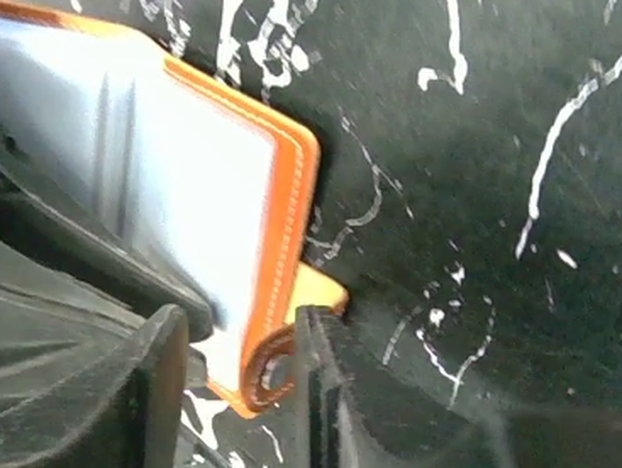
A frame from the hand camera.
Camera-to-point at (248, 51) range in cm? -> 17.8 centimeters
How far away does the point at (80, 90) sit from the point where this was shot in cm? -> 20.5 centimeters
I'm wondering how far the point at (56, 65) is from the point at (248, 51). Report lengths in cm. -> 6.7 centimeters
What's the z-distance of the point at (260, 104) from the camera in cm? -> 17.9 centimeters
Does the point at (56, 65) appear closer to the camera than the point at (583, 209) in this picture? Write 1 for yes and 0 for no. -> 0
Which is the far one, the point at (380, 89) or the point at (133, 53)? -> the point at (133, 53)
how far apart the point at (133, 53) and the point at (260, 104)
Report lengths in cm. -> 4.9 centimeters
